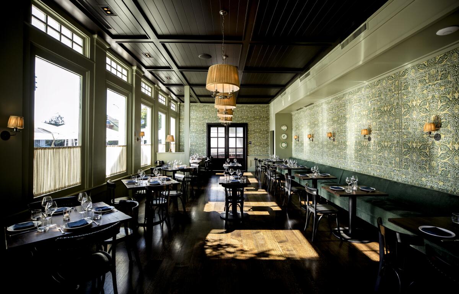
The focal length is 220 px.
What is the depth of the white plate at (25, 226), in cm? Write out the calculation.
Edge pixels: (6, 229), (40, 223)
Physical size ≈ 36.0 cm
Size in the image = sqrt((40 - 6)^2 + (229 - 223)^2) = 35 px
Depth = focal length * physical size / size in the image = 220 * 36.0 / 35 = 226.3 cm
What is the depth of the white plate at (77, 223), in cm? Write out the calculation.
Edge pixels: (62, 227), (92, 220)
Physical size ≈ 32.7 cm
Size in the image = sqrt((92 - 62)^2 + (227 - 220)^2) = 31 px
Depth = focal length * physical size / size in the image = 220 * 32.7 / 31 = 232.1 cm
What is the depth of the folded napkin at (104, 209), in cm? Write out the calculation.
Edge pixels: (94, 210), (114, 207)
Physical size ≈ 27.0 cm
Size in the image = sqrt((114 - 94)^2 + (210 - 207)^2) = 20 px
Depth = focal length * physical size / size in the image = 220 * 27.0 / 20 = 297.0 cm
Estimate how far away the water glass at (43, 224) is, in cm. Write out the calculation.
Edge pixels: (43, 218), (43, 231)
Physical size ≈ 14.0 cm
Size in the image = 231 - 218 = 13 px
Depth = focal length * physical size / size in the image = 220 * 14.0 / 13 = 236.9 cm
